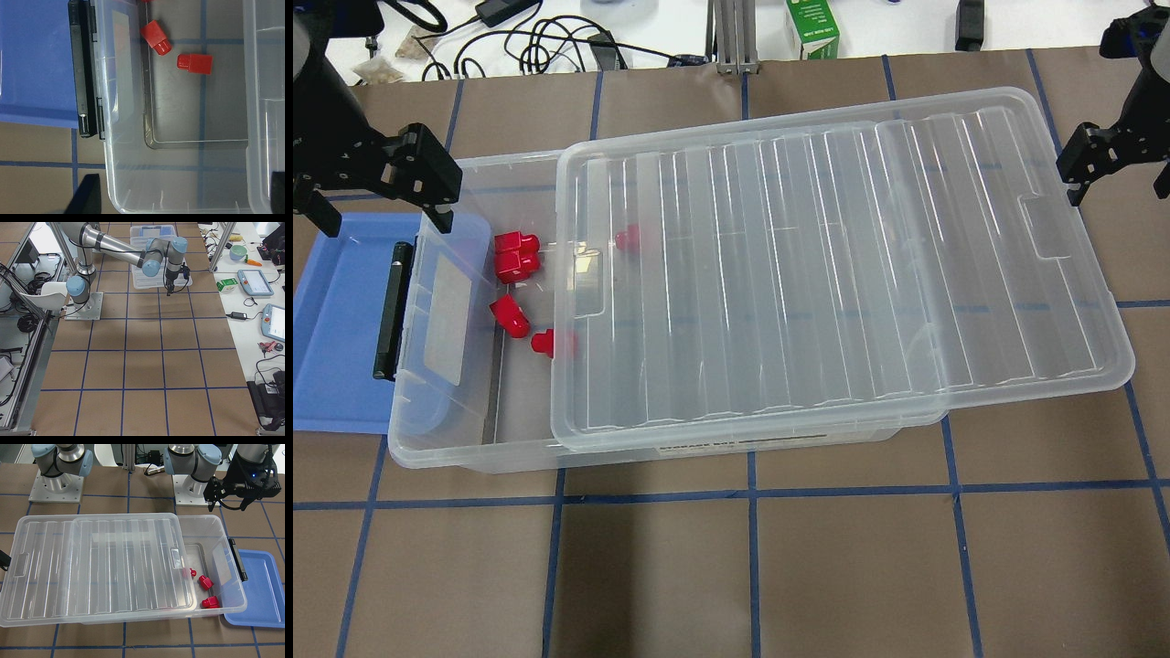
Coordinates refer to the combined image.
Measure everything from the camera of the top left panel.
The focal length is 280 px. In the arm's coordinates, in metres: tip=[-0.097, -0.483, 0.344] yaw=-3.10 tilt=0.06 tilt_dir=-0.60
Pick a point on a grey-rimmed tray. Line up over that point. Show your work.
Grey-rimmed tray: at (197, 140)
Spot straight below the gripper: (179, 94)
Error right in the image ≈ 0.030 m
Error up in the image ≈ -0.085 m
Image right, in the arm's axes = (cos(yaw), sin(yaw)) = (cos(-3.10), sin(-3.10)) = (-0.999, -0.042)
Image up, in the arm's axes = (-sin(yaw), cos(yaw)) = (0.042, -0.999)
Move = error right × image right + error up × image up = 0.030 × (-0.999, -0.042) + (-0.085) × (0.042, -0.999) = (-0.034, 0.084) m
New position = tip + move = (-0.097, -0.483) + (-0.034, 0.084) = (-0.131, -0.399) m
Distance to move = √((-0.034)² + 0.084²) = 0.091 m
Already lined up (within 0.02 m)? 0.091 ≥ 0.02, so no
